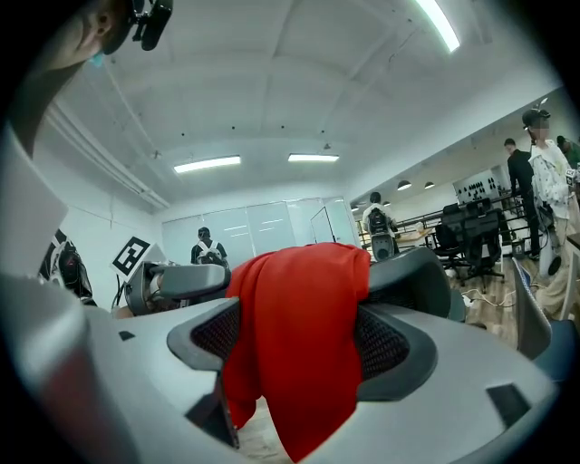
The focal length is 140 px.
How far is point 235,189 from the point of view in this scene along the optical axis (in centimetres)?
362.7

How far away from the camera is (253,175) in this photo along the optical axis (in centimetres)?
381.1

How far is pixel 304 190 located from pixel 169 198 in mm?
4006

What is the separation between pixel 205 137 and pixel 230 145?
0.627 m

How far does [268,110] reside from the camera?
228.7cm

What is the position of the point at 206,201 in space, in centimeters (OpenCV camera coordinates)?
(-233.1, -83.0, 334.6)

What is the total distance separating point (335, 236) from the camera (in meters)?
4.346

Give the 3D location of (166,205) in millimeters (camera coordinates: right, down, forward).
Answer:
(-3256, -696, 2795)

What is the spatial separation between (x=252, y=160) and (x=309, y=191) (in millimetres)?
1984

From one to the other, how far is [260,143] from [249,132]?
0.371m

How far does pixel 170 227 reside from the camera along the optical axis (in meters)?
2.946

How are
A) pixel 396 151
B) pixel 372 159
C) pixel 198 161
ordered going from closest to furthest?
pixel 198 161 < pixel 396 151 < pixel 372 159

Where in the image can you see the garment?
(300, 309)

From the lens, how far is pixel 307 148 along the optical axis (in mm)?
3477

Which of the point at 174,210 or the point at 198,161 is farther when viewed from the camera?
the point at 174,210

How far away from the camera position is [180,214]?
307.6cm

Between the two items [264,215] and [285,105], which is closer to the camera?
[285,105]

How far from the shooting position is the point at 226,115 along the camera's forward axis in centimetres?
213.2
